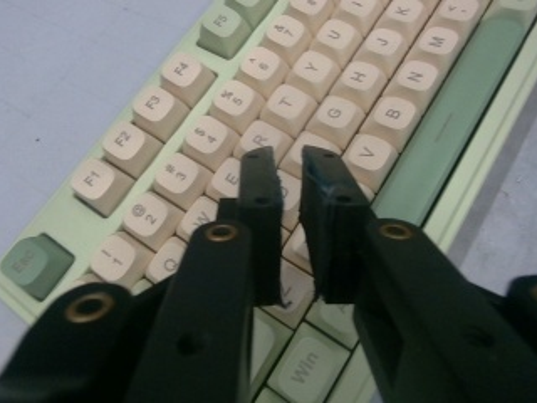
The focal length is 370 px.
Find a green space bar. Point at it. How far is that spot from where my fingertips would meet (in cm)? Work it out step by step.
Where the fingertips would meet: pixel (284, 186), depth: about 10.8 cm
Green space bar: pixel (405, 198), depth: about 12.5 cm
Forward = object depth - fingertip depth = 12.5 - 10.8 = 1.7 cm
Right of the fingertips: about 4.2 cm
Down from the fingertips: about 0.4 cm
Distance = sqrt(forward^2 + right^2 + down^2) = sqrt(1.7^2 + 4.2^2 + 0.4^2) = 4.5 cm
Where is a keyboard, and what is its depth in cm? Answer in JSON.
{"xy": [388, 81], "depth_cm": 14.7}
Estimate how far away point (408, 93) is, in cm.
13.8
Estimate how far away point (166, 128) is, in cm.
14.8
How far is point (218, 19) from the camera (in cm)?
15.7
